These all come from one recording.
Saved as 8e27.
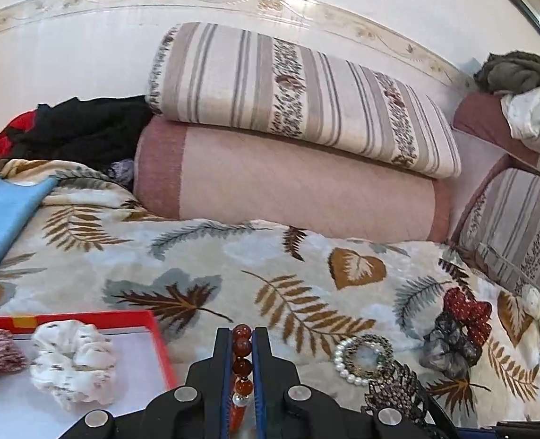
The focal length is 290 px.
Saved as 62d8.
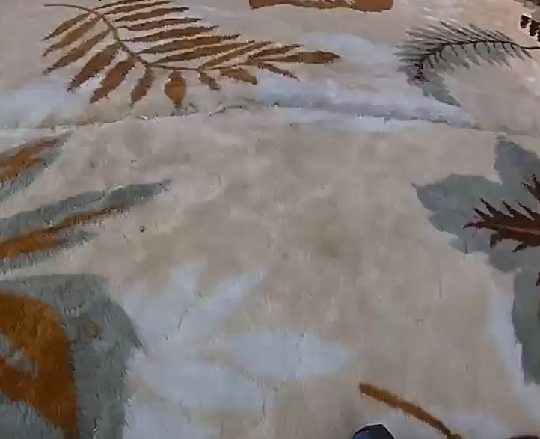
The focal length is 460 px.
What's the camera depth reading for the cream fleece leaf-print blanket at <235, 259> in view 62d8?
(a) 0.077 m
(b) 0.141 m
(b) 0.141 m
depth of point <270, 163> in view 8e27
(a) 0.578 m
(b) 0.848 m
(a) 0.578 m
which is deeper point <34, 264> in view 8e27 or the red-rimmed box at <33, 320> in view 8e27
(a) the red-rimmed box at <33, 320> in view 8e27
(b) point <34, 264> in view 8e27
(b) point <34, 264> in view 8e27
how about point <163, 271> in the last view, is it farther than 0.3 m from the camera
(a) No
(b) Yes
(a) No
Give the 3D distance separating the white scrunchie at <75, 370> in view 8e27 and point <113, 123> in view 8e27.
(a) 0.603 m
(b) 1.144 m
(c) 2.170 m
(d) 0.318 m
(a) 0.603 m
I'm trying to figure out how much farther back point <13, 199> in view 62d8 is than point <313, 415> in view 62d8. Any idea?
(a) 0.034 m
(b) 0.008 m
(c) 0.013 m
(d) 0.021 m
(a) 0.034 m
